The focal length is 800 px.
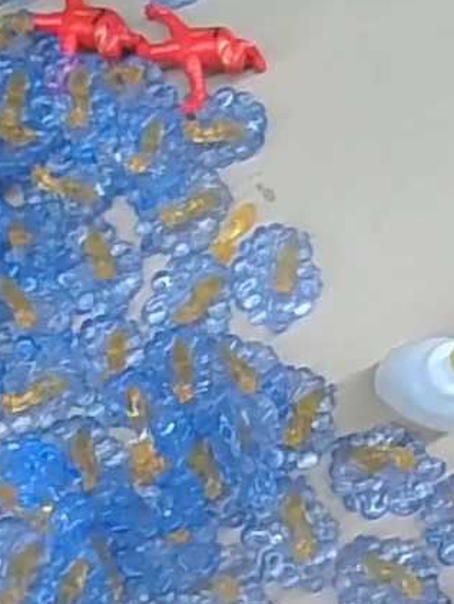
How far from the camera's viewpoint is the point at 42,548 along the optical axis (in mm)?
268

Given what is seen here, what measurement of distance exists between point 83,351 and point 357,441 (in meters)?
0.102

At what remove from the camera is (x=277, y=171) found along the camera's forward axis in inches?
12.09

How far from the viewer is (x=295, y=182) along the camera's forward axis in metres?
0.306

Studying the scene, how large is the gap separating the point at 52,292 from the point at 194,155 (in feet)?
0.236

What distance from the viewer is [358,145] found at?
30.9 cm

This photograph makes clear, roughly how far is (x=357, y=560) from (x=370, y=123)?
163mm

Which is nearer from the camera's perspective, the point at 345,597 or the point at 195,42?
the point at 345,597

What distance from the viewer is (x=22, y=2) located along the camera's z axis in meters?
0.326

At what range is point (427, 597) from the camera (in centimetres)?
26.5

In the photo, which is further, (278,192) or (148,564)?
(278,192)

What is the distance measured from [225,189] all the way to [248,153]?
0.018 metres

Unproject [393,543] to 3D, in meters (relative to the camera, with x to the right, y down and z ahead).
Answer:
(0.057, 0.083, 0.269)

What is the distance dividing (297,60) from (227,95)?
0.103 feet

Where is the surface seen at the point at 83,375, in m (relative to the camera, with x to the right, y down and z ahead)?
(-0.050, 0.026, 0.284)

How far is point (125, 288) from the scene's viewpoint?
0.975 ft

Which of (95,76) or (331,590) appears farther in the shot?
(95,76)

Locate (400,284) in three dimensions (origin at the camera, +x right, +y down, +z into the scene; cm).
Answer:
(6.4, -0.7, 29.3)

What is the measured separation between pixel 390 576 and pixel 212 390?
87mm

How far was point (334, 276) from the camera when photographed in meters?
0.295

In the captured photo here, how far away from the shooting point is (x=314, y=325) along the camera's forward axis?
291mm
